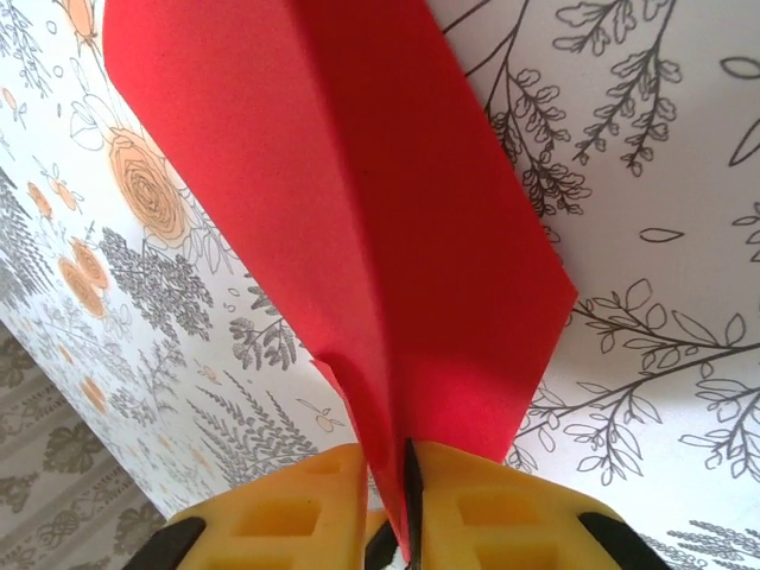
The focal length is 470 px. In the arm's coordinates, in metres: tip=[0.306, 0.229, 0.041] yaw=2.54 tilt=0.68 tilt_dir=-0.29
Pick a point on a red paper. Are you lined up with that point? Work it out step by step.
Red paper: pixel (323, 125)
Going straight down, the gripper lands at: (432, 409)
Error right in the image ≈ -0.034 m
Error up in the image ≈ 0.054 m
Image right, in the arm's axes = (cos(yaw), sin(yaw)) = (cos(2.54), sin(2.54)) = (-0.824, 0.566)
Image up, in the arm's axes = (-sin(yaw), cos(yaw)) = (-0.566, -0.824)
Move = error right * image right + error up * image up = -0.034 * (-0.824, 0.566) + 0.054 * (-0.566, -0.824) = (-0.003, -0.064) m
Goal = tip + move = (0.306, 0.229) + (-0.003, -0.064) = (0.303, 0.165) m
Distance to move = sqrt((-0.003)^2 + (-0.064)^2) = 0.064 m
Lined up (within 0.02 m)? 0.064 >= 0.02, so no
